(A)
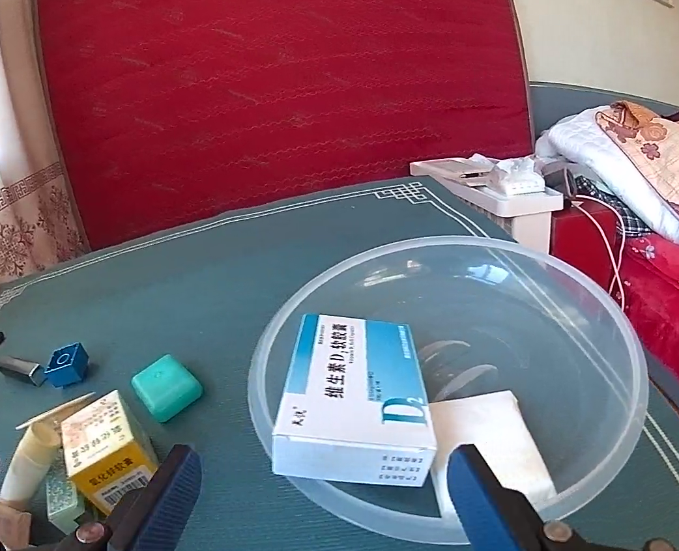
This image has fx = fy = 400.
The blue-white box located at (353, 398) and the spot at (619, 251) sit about 1234 mm from each other.
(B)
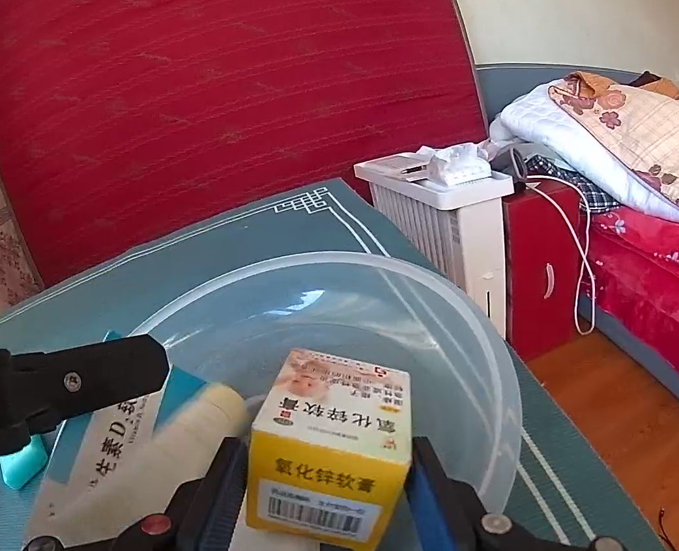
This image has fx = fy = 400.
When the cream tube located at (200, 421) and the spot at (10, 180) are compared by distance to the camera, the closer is the cream tube located at (200, 421).
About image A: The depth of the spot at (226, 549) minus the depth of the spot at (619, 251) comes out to -880 mm.
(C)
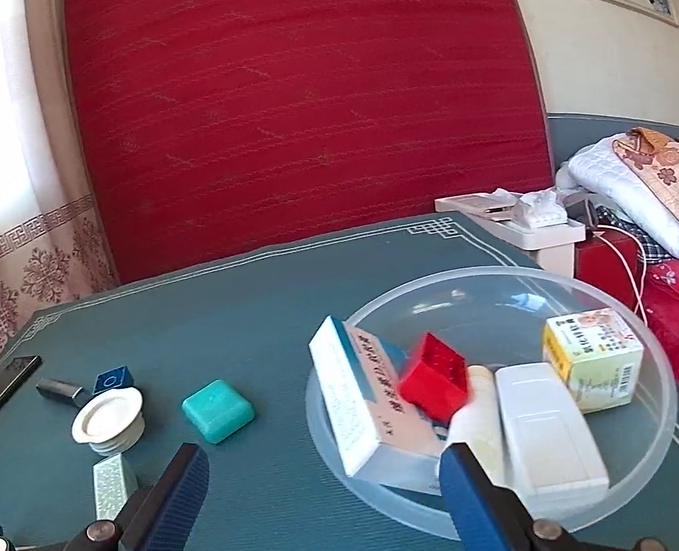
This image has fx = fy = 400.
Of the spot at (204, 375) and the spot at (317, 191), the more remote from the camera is the spot at (317, 191).
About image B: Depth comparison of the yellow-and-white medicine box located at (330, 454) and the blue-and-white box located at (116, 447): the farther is the blue-and-white box.
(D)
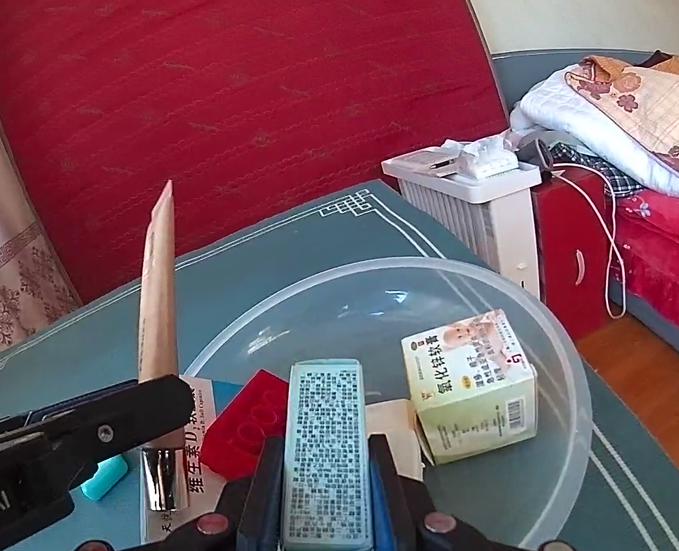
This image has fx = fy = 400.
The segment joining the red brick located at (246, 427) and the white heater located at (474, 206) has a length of 820 mm.
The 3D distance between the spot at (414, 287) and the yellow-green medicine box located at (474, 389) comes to 111 mm.
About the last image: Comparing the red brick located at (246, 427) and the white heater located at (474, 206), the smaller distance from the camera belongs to the red brick.
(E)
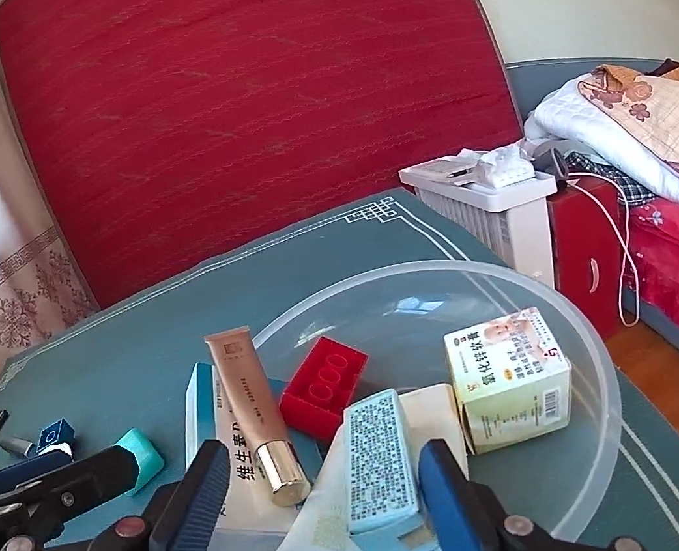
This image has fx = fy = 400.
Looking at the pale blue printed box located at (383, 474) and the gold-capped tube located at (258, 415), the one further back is the gold-capped tube.
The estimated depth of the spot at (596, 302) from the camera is 1023 mm.
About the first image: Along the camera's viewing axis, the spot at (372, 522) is 132 mm out.
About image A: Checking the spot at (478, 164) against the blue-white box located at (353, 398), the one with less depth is the blue-white box located at (353, 398).
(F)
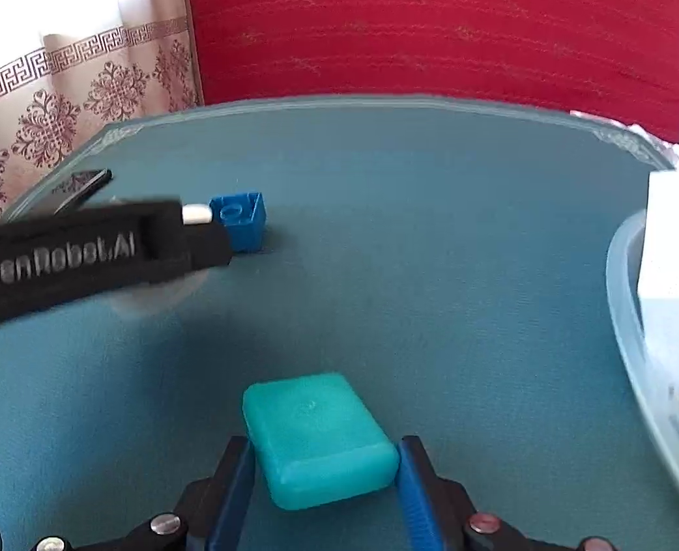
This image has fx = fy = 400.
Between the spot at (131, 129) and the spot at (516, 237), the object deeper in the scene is the spot at (131, 129).
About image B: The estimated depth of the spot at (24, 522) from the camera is 151 mm.
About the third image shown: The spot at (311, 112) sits 1267 mm from the camera.
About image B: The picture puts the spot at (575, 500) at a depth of 124 mm.
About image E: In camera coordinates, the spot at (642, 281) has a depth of 1011 mm.
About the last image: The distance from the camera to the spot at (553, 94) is 1051 mm.
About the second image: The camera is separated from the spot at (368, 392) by 123 mm.
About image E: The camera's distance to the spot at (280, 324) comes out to 272 mm.
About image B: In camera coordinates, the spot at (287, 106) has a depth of 1216 mm.
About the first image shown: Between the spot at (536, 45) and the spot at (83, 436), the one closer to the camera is the spot at (83, 436).
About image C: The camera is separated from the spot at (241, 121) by 1232 mm.
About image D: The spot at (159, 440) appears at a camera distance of 123 mm.
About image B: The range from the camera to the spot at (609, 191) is 1049 mm.
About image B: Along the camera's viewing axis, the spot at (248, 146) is 1214 mm out.
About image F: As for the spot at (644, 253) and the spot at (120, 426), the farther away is the spot at (120, 426).
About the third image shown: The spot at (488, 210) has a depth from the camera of 1072 mm.
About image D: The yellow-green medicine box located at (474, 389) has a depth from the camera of 142 mm.
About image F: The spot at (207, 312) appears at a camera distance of 191 mm.
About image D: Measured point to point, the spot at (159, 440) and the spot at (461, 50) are 1593 mm apart.
